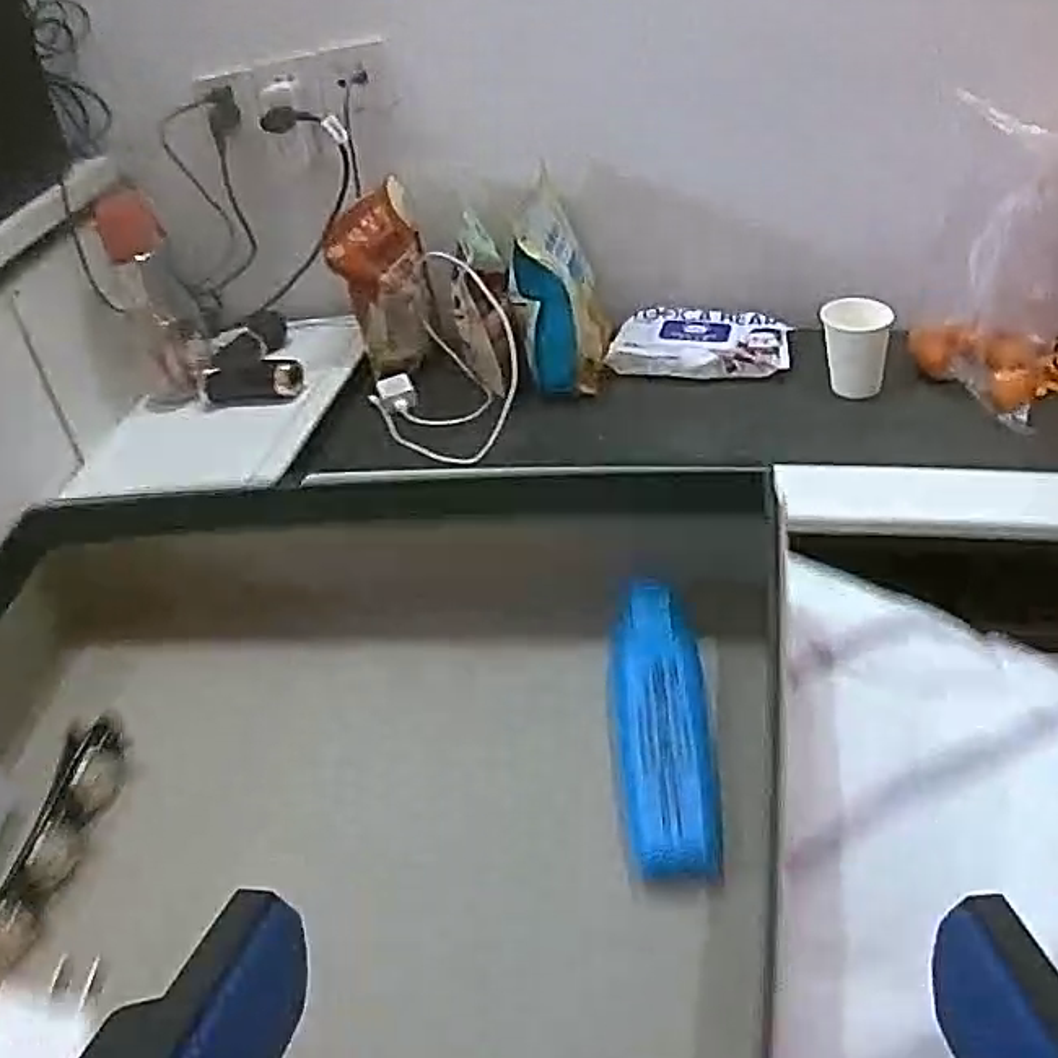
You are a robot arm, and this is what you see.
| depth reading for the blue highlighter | 27.8 centimetres |
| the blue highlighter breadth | 2.9 centimetres |
